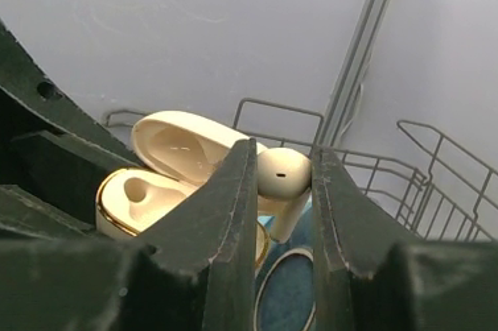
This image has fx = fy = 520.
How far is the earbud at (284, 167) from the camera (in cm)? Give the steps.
Physical size ≈ 1.4 cm
Edge pixels: (284, 148), (284, 201)
Apparent size = 201 − 148 = 53 px
Distance from the camera = focal length × physical size ÷ apparent size = 520 × 1.4 ÷ 53 = 13.7 cm
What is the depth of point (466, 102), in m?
0.792
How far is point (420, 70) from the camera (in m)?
0.855
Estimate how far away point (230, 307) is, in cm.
6.9
